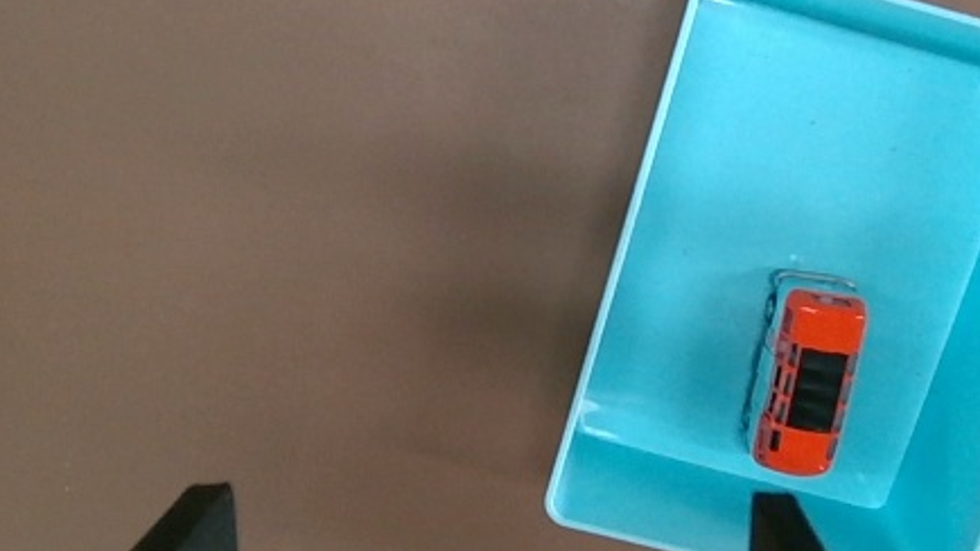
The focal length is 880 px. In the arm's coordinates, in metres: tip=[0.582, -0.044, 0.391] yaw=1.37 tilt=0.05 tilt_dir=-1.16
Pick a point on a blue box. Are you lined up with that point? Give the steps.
Blue box: at (922, 152)
Going straight down, the gripper lands at: (559, 201)
Gap right in the image ~ 0.225 m
Gap up in the image ~ 0.028 m
Image right, in the arm's axes = (cos(yaw), sin(yaw)) = (cos(1.37), sin(1.37)) = (0.199, 0.980)
Image up, in the arm's axes = (-sin(yaw), cos(yaw)) = (-0.980, 0.199)
Move = gap right * image right + gap up * image up = 0.225 * (0.199, 0.980) + 0.028 * (-0.980, 0.199) = (0.017, 0.226) m
Target = tip + move = (0.582, -0.044) + (0.017, 0.226) = (0.599, 0.182) m
Length of the move = sqrt(0.017**2 + 0.226**2) = 0.227 m
Lined up (within 0.02 m)? 0.227 >= 0.02, so no
